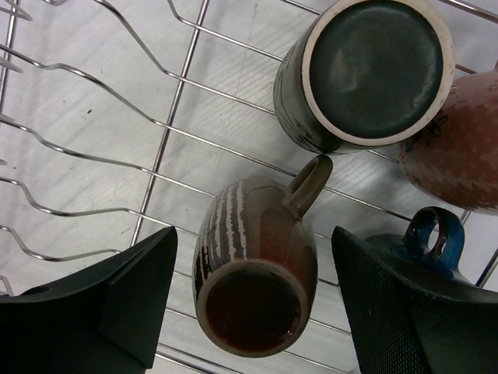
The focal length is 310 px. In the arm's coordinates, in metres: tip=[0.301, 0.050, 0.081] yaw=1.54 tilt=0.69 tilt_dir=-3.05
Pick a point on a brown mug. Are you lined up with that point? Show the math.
Brown mug: pixel (254, 272)
Going straight down, the gripper lands at: (252, 228)
Offset right in the image ~ 0.006 m
Offset up in the image ~ -0.002 m
Image right, in the arm's axes = (cos(yaw), sin(yaw)) = (cos(1.54), sin(1.54)) = (0.031, 1.000)
Image up, in the arm's axes = (-sin(yaw), cos(yaw)) = (-1.000, 0.031)
Move = offset right * image right + offset up * image up = 0.006 * (0.031, 1.000) + (-0.002) * (-1.000, 0.031) = (0.002, 0.006) m
Target = tip + move = (0.301, 0.050) + (0.002, 0.006) = (0.303, 0.056) m
Length of the move = sqrt(0.002**2 + 0.006**2) = 0.006 m
Lined up (within 0.02 m)? 0.006 < 0.02, so yes
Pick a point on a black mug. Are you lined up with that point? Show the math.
Black mug: pixel (366, 78)
Going straight down, the gripper lands at: (252, 228)
Offset right in the image ~ 0.042 m
Offset up in the image ~ 0.063 m
Image right, in the arm's axes = (cos(yaw), sin(yaw)) = (cos(1.54), sin(1.54)) = (0.031, 1.000)
Image up, in the arm's axes = (-sin(yaw), cos(yaw)) = (-1.000, 0.031)
Move = offset right * image right + offset up * image up = 0.042 * (0.031, 1.000) + 0.063 * (-1.000, 0.031) = (-0.062, 0.044) m
Target = tip + move = (0.301, 0.050) + (-0.062, 0.044) = (0.239, 0.094) m
Length of the move = sqrt((-0.062)**2 + 0.044**2) = 0.076 m
Lined up (within 0.02 m)? 0.076 >= 0.02, so no
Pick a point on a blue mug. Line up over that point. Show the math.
Blue mug: pixel (440, 259)
Going straight down, the gripper lands at: (252, 228)
Offset right in the image ~ 0.090 m
Offset up in the image ~ -0.013 m
Image right, in the arm's axes = (cos(yaw), sin(yaw)) = (cos(1.54), sin(1.54)) = (0.031, 1.000)
Image up, in the arm's axes = (-sin(yaw), cos(yaw)) = (-1.000, 0.031)
Move = offset right * image right + offset up * image up = 0.090 * (0.031, 1.000) + (-0.013) * (-1.000, 0.031) = (0.016, 0.090) m
Target = tip + move = (0.301, 0.050) + (0.016, 0.090) = (0.317, 0.140) m
Length of the move = sqrt(0.016**2 + 0.090**2) = 0.091 m
Lined up before the move (within 0.02 m)? 0.091 >= 0.02, so no
